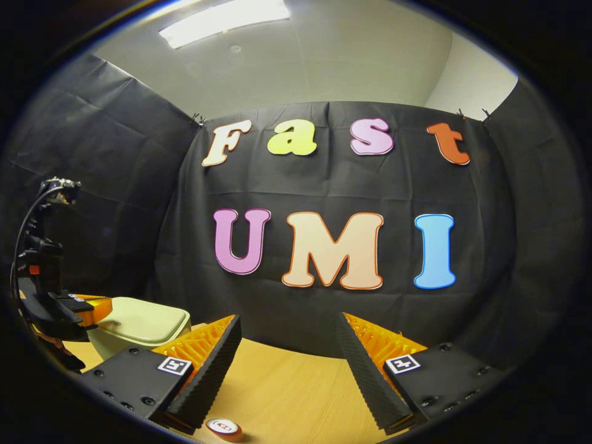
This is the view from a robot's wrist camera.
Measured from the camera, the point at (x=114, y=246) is 66.4 centimeters away.
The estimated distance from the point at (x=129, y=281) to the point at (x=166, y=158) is 78.9 centimeters.
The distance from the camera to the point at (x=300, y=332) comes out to 63.6 centimeters.
